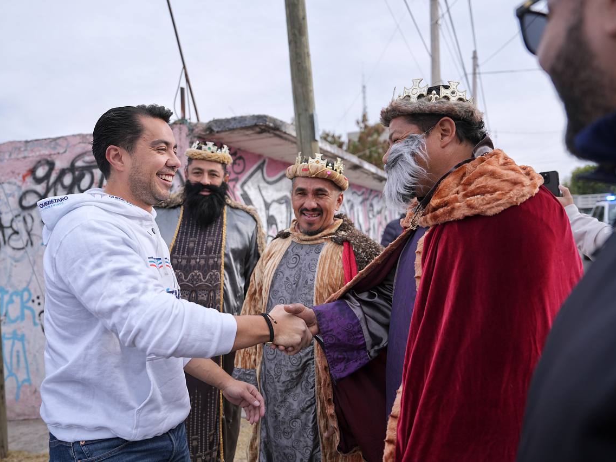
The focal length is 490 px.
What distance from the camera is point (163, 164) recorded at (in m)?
2.22

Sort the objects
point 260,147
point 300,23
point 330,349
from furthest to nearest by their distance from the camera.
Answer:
point 260,147 > point 300,23 > point 330,349

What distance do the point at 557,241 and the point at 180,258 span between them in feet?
9.91

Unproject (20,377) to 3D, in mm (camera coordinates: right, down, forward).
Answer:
(-3385, 1724, 5653)

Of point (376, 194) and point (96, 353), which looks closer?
point (96, 353)

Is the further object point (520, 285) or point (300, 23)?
point (300, 23)

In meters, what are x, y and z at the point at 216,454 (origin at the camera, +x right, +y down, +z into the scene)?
(-0.72, 1.78, 3.86)

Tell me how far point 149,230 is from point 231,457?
2.71m

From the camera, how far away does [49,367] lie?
184 centimetres

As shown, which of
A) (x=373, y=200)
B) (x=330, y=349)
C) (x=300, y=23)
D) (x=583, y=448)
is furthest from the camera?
(x=373, y=200)

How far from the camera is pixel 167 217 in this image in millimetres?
4249

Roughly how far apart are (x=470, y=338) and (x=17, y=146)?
233 inches

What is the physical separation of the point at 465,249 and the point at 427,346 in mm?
373

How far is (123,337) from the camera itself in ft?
5.39

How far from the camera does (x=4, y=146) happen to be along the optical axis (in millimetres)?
5777

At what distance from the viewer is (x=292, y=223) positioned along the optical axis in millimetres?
3976

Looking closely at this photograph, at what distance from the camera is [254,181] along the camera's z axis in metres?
6.96

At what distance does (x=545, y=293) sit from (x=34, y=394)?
19.4ft

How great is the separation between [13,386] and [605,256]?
656 centimetres

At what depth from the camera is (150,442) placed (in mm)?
1856

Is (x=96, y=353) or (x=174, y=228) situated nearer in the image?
(x=96, y=353)

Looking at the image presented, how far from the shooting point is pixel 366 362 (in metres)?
2.68

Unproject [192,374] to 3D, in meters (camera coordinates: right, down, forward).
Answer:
(-0.55, 0.69, 2.32)
